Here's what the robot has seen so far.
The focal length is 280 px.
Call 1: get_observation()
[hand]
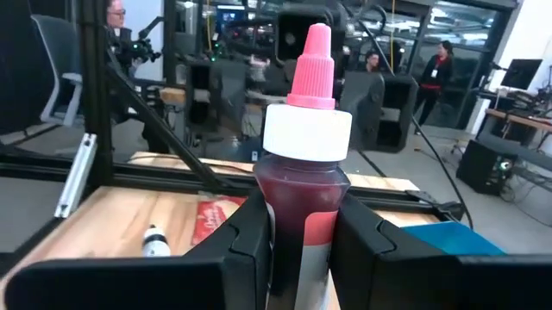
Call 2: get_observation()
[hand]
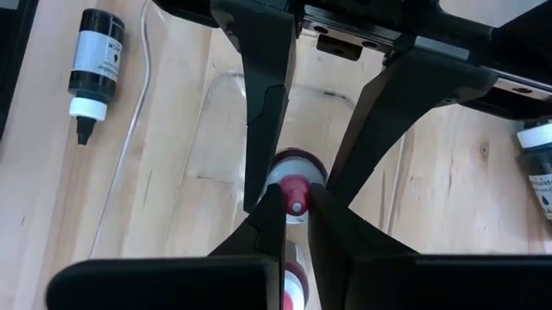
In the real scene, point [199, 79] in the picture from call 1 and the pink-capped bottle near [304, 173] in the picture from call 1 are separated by 0.6 feet, point to point.
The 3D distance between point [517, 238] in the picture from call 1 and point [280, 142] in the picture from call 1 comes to 9.8 feet.
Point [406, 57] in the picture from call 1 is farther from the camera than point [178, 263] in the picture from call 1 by 15.4 feet.
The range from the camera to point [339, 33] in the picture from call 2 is 0.3 feet.
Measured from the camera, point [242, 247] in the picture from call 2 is 0.2 feet away.
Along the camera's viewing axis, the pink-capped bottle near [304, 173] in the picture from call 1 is 0.3 feet out.
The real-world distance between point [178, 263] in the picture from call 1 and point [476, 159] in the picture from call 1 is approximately 12.4 feet.
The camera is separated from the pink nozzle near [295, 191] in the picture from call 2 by 0.3 feet.
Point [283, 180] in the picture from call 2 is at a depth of 0.4 feet.
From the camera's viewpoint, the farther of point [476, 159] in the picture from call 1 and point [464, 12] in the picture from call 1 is point [464, 12] in the picture from call 1.
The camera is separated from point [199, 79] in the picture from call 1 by 0.7 feet.
